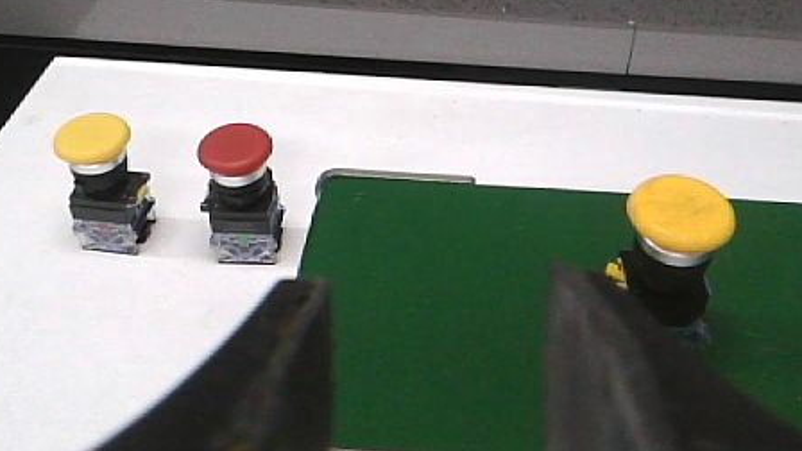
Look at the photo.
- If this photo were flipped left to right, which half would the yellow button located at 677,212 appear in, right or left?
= left
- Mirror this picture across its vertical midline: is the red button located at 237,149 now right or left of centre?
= right
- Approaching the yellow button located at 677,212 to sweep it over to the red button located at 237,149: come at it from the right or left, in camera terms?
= right
